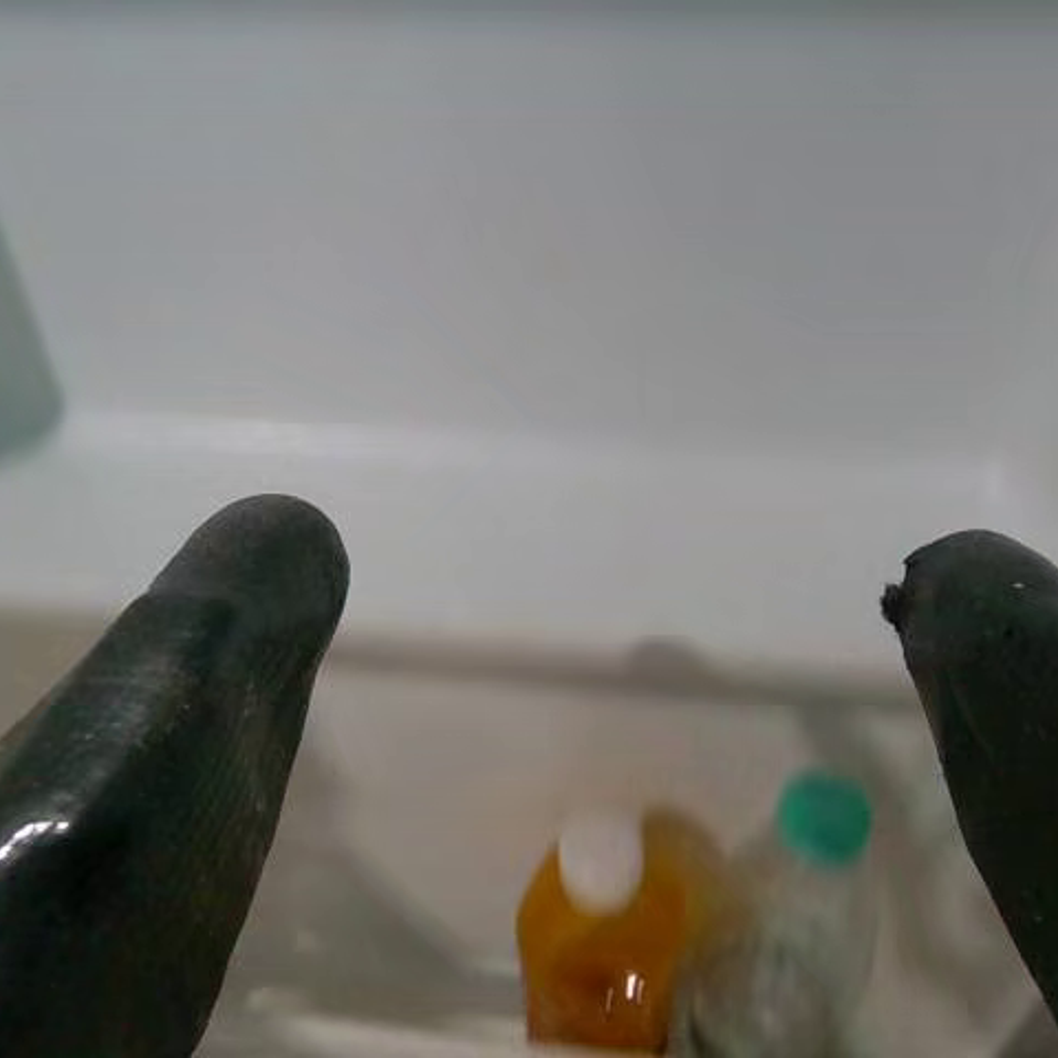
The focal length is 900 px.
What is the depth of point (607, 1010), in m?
0.31
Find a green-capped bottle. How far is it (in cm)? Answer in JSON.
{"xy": [799, 913], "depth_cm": 29.5}
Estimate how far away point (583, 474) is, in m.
0.21
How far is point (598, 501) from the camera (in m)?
0.21
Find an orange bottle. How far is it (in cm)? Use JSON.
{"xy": [600, 926], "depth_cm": 30.2}
